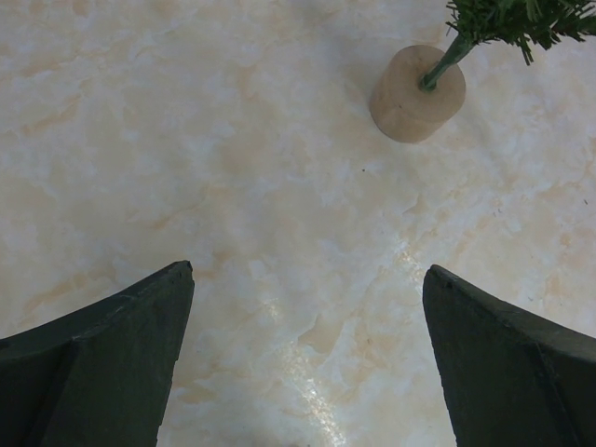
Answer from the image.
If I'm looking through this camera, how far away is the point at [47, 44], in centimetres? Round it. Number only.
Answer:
36
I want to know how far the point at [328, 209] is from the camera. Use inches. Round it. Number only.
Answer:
15
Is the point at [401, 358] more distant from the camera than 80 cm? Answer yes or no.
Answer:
no
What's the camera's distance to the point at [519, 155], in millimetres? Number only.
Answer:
403
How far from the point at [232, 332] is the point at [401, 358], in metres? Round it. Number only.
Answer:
0.15
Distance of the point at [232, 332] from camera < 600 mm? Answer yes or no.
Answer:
yes
